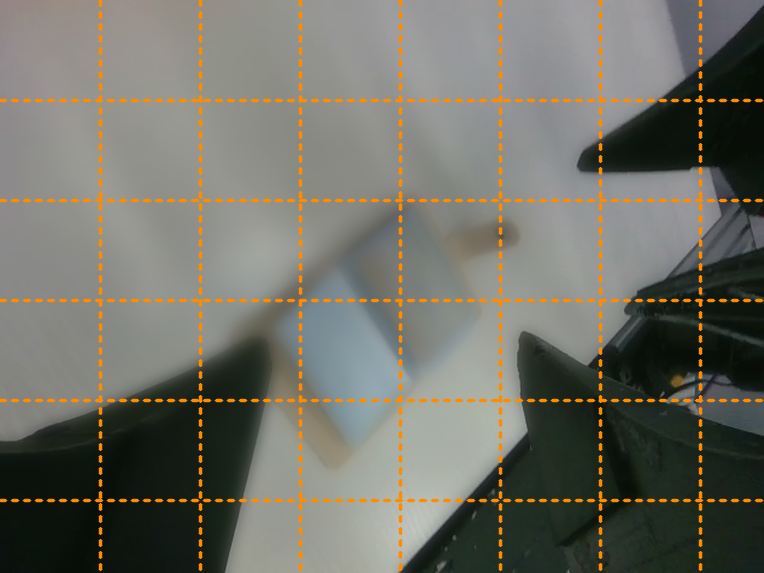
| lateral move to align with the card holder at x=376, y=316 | left 0.9 centimeters |
